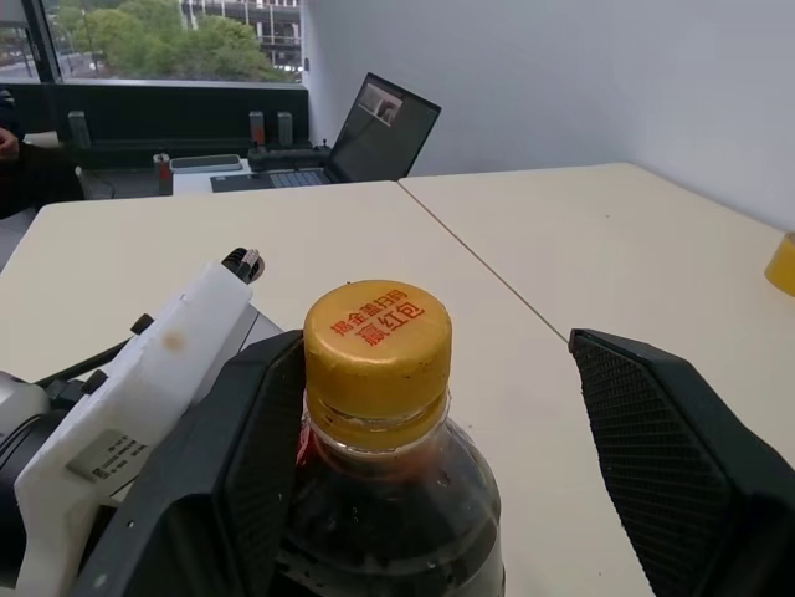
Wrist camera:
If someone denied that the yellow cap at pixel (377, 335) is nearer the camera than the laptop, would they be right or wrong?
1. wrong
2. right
1
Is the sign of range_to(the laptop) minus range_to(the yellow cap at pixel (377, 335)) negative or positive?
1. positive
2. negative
1
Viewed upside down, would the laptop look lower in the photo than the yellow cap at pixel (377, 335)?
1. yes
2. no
1
